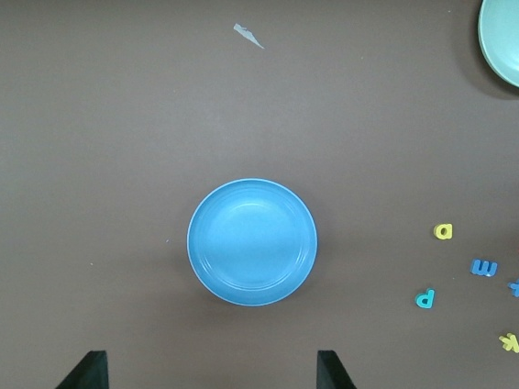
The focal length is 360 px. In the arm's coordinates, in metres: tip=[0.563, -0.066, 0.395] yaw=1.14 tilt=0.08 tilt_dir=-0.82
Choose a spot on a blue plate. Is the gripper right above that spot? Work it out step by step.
Blue plate: at (252, 231)
Spot straight below the gripper: (236, 222)
Gap right in the picture ≈ 0.024 m
Gap up in the picture ≈ -0.014 m
Picture right, in the arm's axes = (cos(yaw), sin(yaw)) = (cos(1.14), sin(1.14)) = (0.418, 0.909)
Picture up, in the arm's axes = (-sin(yaw), cos(yaw)) = (-0.909, 0.418)
Move = gap right * picture right + gap up * picture up = 0.024 * (0.418, 0.909) + (-0.014) * (-0.909, 0.418) = (0.023, 0.016) m
New position = tip + move = (0.563, -0.066) + (0.023, 0.016) = (0.586, -0.050) m
Length of the move = sqrt(0.023^2 + 0.016^2) = 0.028 m
Lined up (within 0.02 m)? 0.028 >= 0.02, so no
